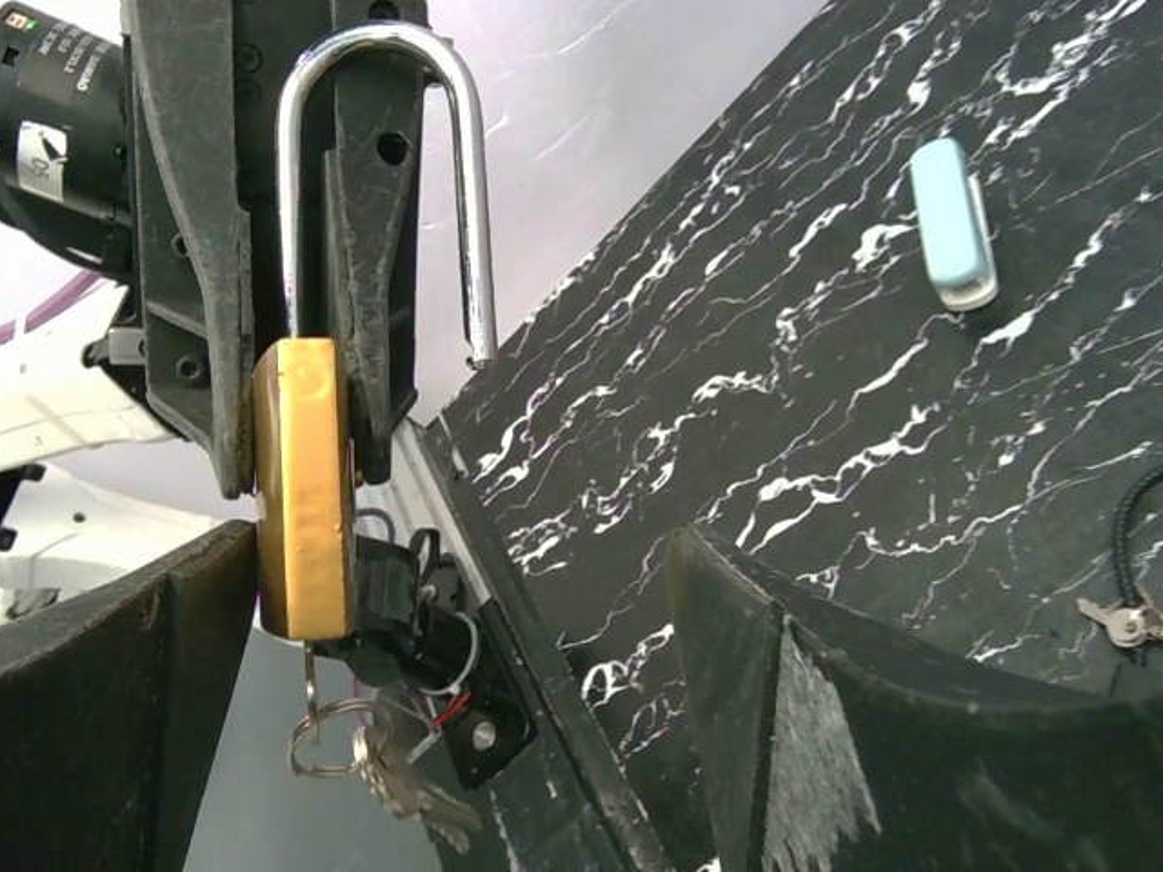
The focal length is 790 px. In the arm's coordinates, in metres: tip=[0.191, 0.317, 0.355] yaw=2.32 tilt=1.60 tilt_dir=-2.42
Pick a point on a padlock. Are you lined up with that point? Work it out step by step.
Padlock: at (304, 462)
Spot straight below the gripper: (459, 537)
Offset right in the picture: about 0.005 m, after correcting for the viewing angle (in raw pixels, the point is left of the landing spot)
Offset up in the picture: about -0.010 m, after correcting for the viewing angle (in raw pixels, the point is above the landing spot)
Picture right, in the arm's axes = (cos(yaw), sin(yaw)) = (cos(2.32), sin(2.32)) = (-0.681, 0.732)
Picture up, in the arm's axes = (-sin(yaw), cos(yaw)) = (-0.732, -0.681)
Move = offset right * picture right + offset up * picture up = 0.005 * (-0.681, 0.732) + (-0.010) * (-0.732, -0.681) = (0.004, 0.010) m
New position = tip + move = (0.191, 0.317) + (0.004, 0.010) = (0.195, 0.327) m
Length of the move = sqrt(0.004^2 + 0.010^2) = 0.011 m
Lined up (within 0.02 m)? 0.011 < 0.02, so yes
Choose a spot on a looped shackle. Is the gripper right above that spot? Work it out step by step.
Looped shackle: at (400, 37)
Spot straight below the gripper: (459, 537)
Offset right in the picture: about 0.024 m, after correcting for the viewing angle (in raw pixels, the point is left of the landing spot)
Offset up in the picture: about 0.102 m
Picture right, in the arm's axes = (cos(yaw), sin(yaw)) = (cos(2.32), sin(2.32)) = (-0.681, 0.732)
Picture up, in the arm's axes = (-sin(yaw), cos(yaw)) = (-0.732, -0.681)
Move = offset right * picture right + offset up * picture up = 0.024 * (-0.681, 0.732) + 0.102 * (-0.732, -0.681) = (-0.091, -0.052) m
New position = tip + move = (0.191, 0.317) + (-0.091, -0.052) = (0.100, 0.265) m
Length of the move = sqrt((-0.091)^2 + (-0.052)^2) = 0.105 m
Lined up (within 0.02 m)? 0.105 >= 0.02, so no
